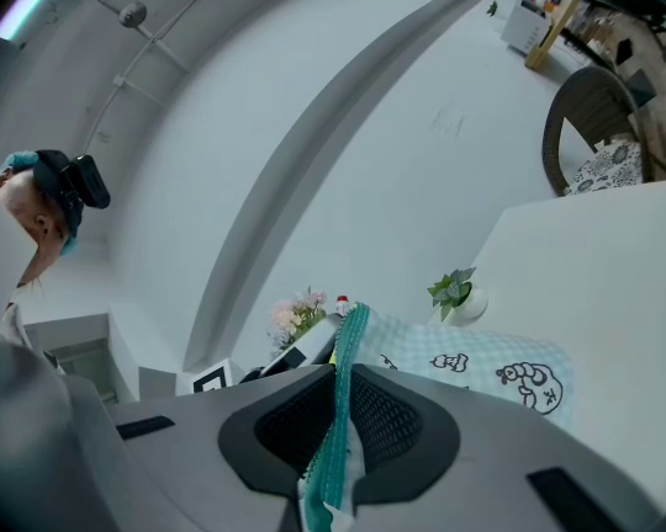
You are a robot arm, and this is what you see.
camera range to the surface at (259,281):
31 in
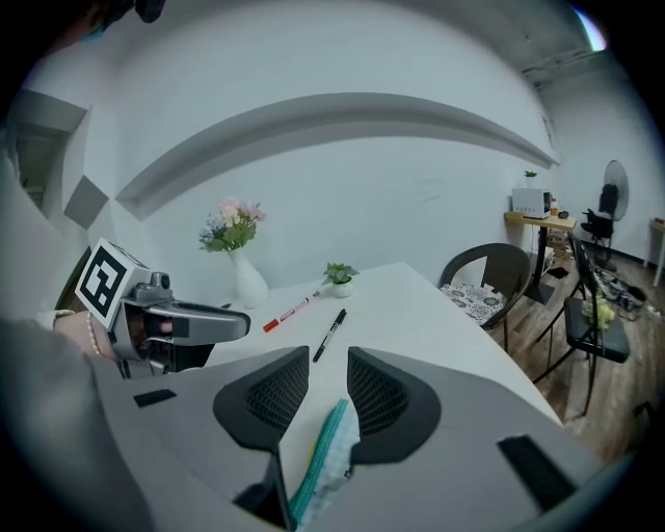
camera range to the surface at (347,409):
6 in
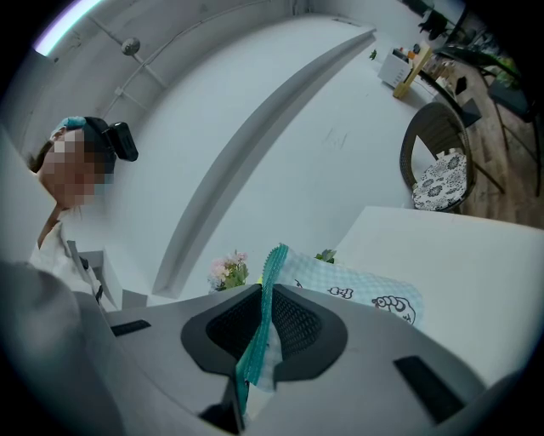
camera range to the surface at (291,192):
28 in
